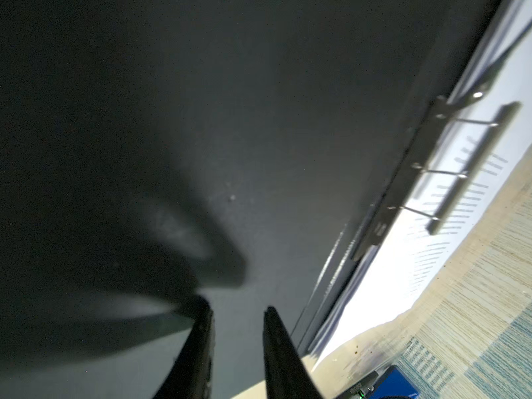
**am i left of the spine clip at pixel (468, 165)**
yes

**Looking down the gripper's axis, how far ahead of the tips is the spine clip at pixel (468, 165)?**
Roughly 3.0 in.

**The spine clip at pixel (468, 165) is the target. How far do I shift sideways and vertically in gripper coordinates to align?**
5.9 in right and 1.5 in up.

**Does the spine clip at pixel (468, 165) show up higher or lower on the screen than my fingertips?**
Higher.

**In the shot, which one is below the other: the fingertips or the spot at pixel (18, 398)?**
The spot at pixel (18, 398).

